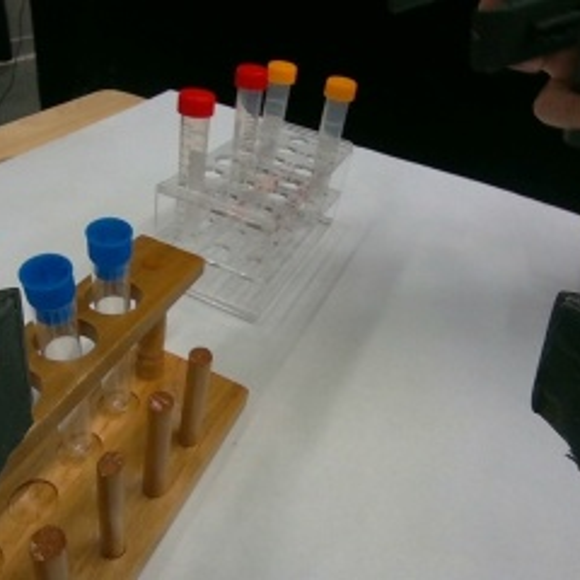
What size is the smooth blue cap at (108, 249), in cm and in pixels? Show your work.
Actual span ≈ 2.2 cm
Edge pixels: (108, 218), (108, 279)
Span in pixels = 279 - 218 = 61 px
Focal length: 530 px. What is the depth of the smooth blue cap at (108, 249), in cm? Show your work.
Distance from the camera = focal length * actual span / span in pixels = 530 * 2.2 / 61 = 19.1 cm
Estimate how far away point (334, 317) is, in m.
0.352
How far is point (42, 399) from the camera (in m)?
0.168
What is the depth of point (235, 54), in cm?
108.9
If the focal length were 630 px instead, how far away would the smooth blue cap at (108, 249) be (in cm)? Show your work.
Distance from the camera = focal length * actual span / span in pixels = 630 * 2.2 / 61 = 22.7 cm
